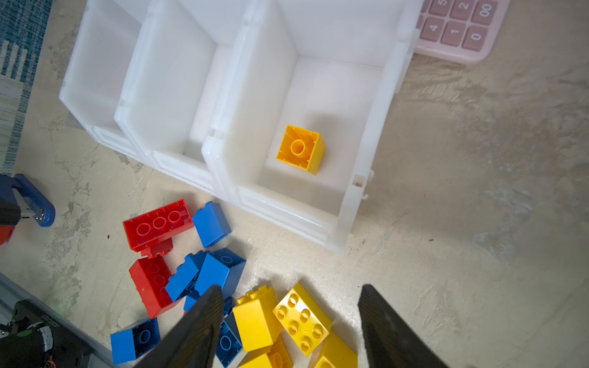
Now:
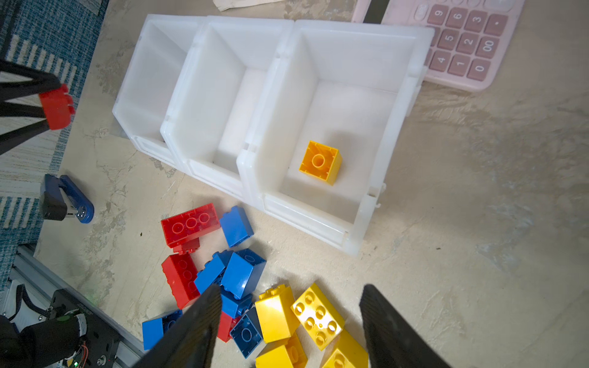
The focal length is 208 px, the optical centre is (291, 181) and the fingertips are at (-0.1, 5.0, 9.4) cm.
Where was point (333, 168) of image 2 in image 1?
[315, 155]
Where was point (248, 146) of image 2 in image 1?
[214, 132]
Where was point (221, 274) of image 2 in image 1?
[195, 278]
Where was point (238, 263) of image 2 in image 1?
[213, 265]
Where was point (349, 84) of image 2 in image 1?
[332, 60]
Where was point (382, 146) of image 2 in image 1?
[368, 128]
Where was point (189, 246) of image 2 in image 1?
[160, 247]
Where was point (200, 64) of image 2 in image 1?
[157, 37]
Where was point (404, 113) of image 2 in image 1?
[393, 88]
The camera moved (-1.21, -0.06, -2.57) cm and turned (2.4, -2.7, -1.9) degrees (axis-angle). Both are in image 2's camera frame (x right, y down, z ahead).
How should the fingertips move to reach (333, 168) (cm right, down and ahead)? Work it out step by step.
Match in image 1: (315, 155)
Lens distortion: small
With the camera's turn undone = (315, 155) rotated by (-2.4, 2.7, 1.9) degrees = (326, 165)
Parallax in x = 326 - 333 = -7 px, too small to triangulate
Estimated depth ~ 21.5 cm
Right of the camera ~ 4.4 cm
Down from the camera ~ -1.2 cm
From the fingertips = (right, down, depth) - fingertips = (4.4, -1.2, 21.5) - (-0.1, 5.0, 9.4) = (4.5, -6.2, 12.1) cm
Between the fingers? no
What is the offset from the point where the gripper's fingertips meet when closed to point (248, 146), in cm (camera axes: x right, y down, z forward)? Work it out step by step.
Match in image 1: (214, 132)
Lens distortion: small
With the camera's turn undone = (214, 132) rotated by (-2.4, 2.7, 1.9) degrees = (227, 140)
Parallax in x = 227 - 248 = -21 px
Pixels from centre = 227 - 291 = -64 px
Depth = (focal length * move right - pixels from centre * move ahead) / parallax = (208 * (-1.21) - (-64) * (-2.57)) / (-21) = (-251.68 - 164.48) / (-21) = -416.16 / (-21) = 19.8 cm
Right of the camera ~ -4.1 cm
Down from the camera ~ -3.1 cm
From the fingertips = (right, down, depth) - fingertips = (-4.1, -3.1, 19.8) - (-0.1, 5.0, 9.4) = (-4.0, -8.1, 10.4) cm
Between the fingers? no
